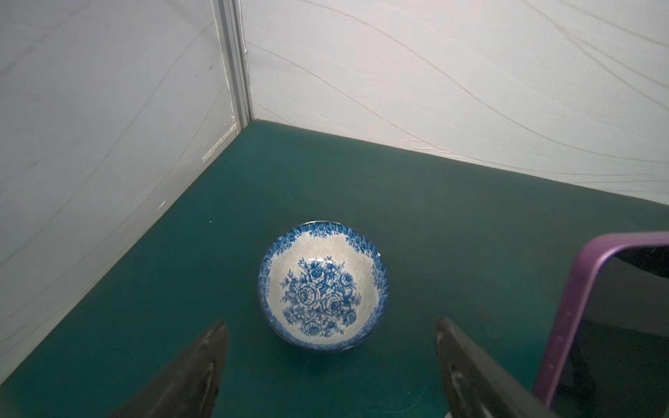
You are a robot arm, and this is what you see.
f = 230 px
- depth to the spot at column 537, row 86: 37 centimeters
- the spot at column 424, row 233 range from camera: 33 centimeters
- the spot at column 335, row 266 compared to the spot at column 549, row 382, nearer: the spot at column 549, row 382
